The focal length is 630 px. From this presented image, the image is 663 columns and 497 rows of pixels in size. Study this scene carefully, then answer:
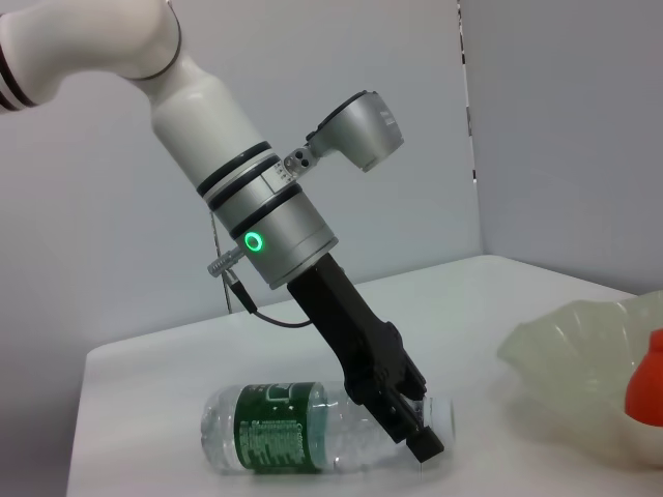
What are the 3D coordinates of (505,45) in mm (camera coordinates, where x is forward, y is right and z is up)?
(825, 217, 268)

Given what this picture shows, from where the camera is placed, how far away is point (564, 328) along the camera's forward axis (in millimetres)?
532

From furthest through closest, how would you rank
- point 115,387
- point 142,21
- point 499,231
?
point 499,231
point 115,387
point 142,21

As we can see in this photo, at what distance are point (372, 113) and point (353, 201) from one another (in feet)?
1.677

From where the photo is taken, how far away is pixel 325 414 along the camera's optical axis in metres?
0.444

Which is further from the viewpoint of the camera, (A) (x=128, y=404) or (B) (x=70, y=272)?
(B) (x=70, y=272)

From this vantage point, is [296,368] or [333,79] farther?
[333,79]

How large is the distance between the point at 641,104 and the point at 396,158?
0.348 meters

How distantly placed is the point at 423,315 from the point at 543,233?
0.224 m

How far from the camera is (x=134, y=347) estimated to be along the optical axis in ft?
2.589

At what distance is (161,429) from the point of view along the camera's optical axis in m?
0.558

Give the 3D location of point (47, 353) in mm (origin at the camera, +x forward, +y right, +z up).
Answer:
(810, -373, -133)

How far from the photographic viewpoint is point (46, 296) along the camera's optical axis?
0.797m

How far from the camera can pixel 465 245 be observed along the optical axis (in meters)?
0.981

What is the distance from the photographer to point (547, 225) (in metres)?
0.839

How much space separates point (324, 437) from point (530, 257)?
540mm

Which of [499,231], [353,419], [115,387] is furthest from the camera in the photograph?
[499,231]

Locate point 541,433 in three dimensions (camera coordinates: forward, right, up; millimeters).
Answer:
(460, 147, -133)

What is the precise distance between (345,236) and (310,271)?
1.707 ft

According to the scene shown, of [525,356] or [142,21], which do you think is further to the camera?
[525,356]

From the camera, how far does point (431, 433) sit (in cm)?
40.5

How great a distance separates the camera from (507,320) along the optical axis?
0.695 m

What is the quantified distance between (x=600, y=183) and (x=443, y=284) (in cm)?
24.0
